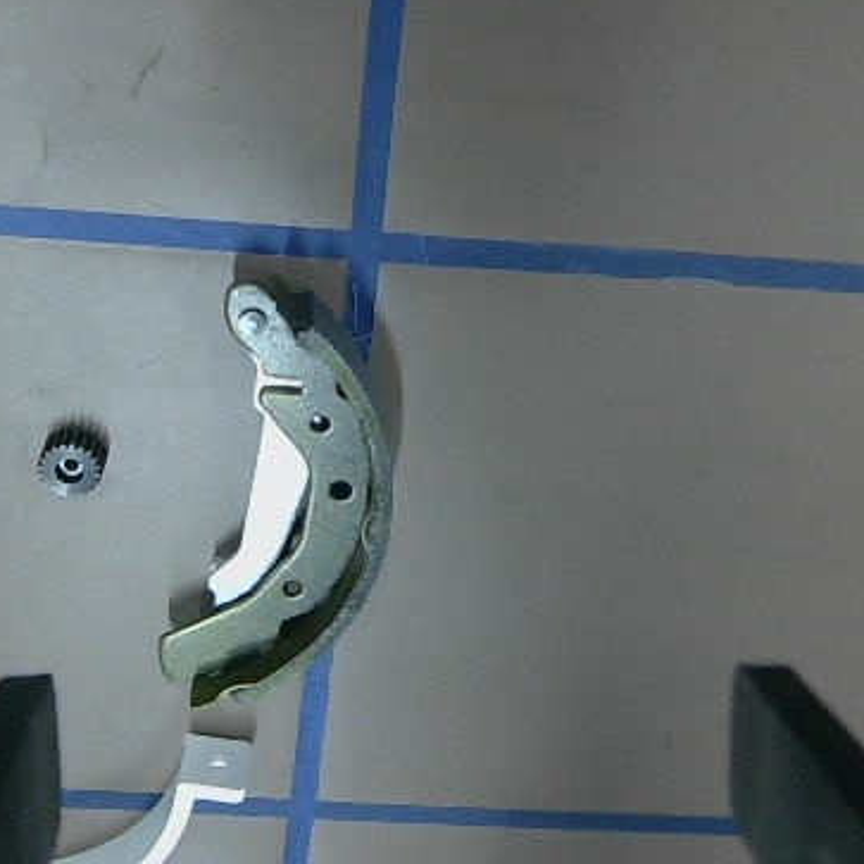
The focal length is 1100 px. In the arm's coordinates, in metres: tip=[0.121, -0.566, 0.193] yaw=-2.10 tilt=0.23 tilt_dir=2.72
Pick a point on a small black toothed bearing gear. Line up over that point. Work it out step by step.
Small black toothed bearing gear: at (74, 448)
Where the gripper would land: (325, 260)
Error right in the picture ≈ -0.084 m
Error up in the picture ≈ -0.060 m
Picture right, in the arm's axes = (cos(yaw), sin(yaw)) = (cos(-2.10), sin(-2.10)) = (-0.505, -0.863)
Picture up, in the arm's axes = (-sin(yaw), cos(yaw)) = (0.863, -0.505)
Move = error right × picture right + error up × picture up = -0.084 × (-0.505, -0.863) + (-0.060) × (0.863, -0.505) = (-0.009, 0.103) m
New position = tip + move = (0.121, -0.566) + (-0.009, 0.103) = (0.112, -0.463) m
Length of the move = √((-0.009)² + 0.103²) = 0.103 m
Lined up before moving (within 0.02 m)? 0.103 ≥ 0.02, so no
